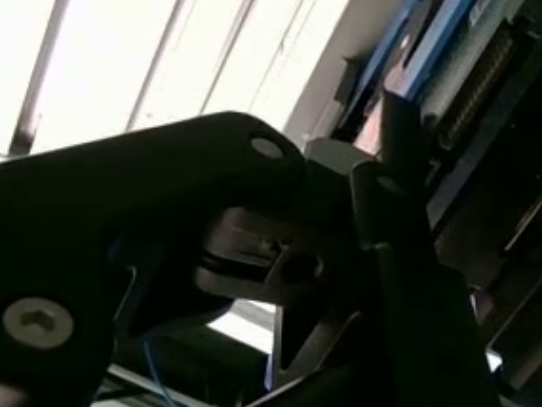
the point at <263, 84> distance from lens: 291 millimetres
depth to the point at <175, 383>: 1248 millimetres
camera depth of the point at <516, 320>: 128 millimetres
distance from camera to the point at <113, 295>: 80 millimetres
estimated depth of the point at <358, 75>: 271 millimetres
the point at <402, 326> depth value: 84 millimetres
depth to the point at <69, 208>: 88 millimetres
distance from the point at <175, 383> to the point at <69, 208>: 1202 millimetres
